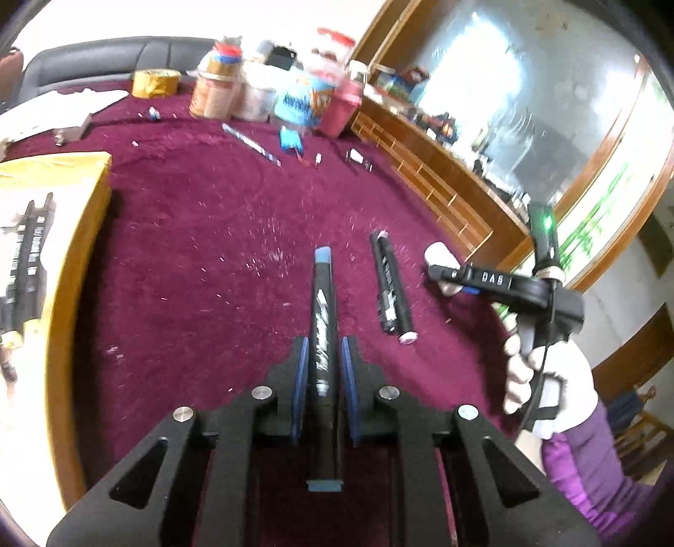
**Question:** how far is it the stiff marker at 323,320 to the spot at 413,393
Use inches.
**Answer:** I'd say 4.9 inches.

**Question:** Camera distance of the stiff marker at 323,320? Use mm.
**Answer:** 131 millimeters.

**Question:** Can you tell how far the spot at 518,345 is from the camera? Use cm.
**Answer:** Roughly 18.8 centimeters.

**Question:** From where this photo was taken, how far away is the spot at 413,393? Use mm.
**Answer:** That's 196 millimeters.

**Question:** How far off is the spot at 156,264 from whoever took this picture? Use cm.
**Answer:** Its depth is about 16.6 centimeters.

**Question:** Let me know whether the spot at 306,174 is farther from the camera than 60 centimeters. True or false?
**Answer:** false

